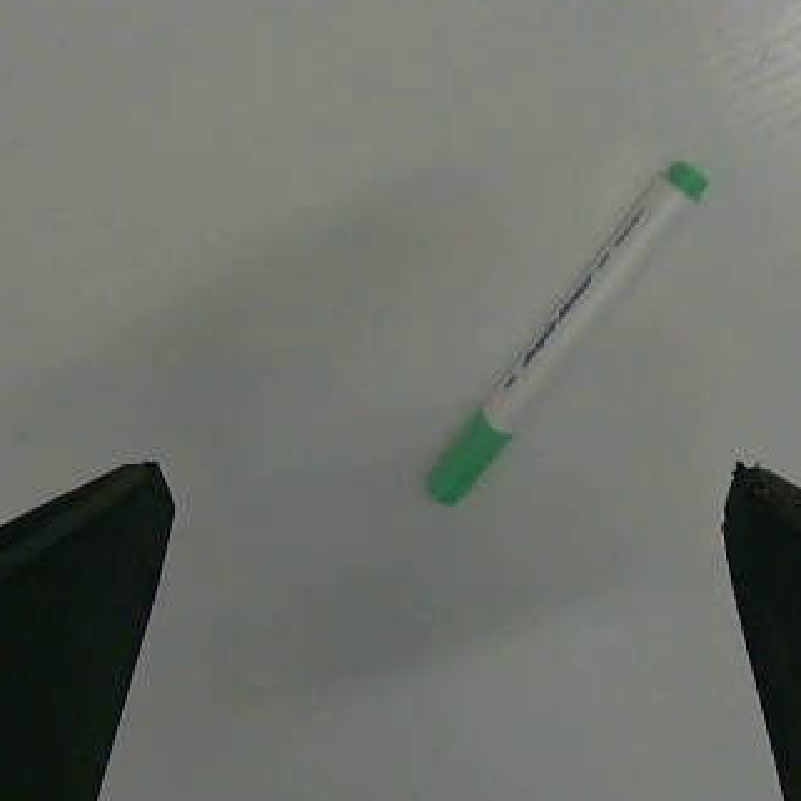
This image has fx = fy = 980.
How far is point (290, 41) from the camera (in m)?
0.28
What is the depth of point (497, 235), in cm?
28.4
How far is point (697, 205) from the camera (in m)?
0.27
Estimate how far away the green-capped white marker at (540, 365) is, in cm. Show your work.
Physical size: about 12.3 cm
Edges: (437, 500), (693, 168)
Size in the image = sqrt((693 - 437)^2 + (500 - 168)^2) = 419 px
Distance = focal length * physical size / size in the image = 980 * 12.3 / 419 = 28.8 cm
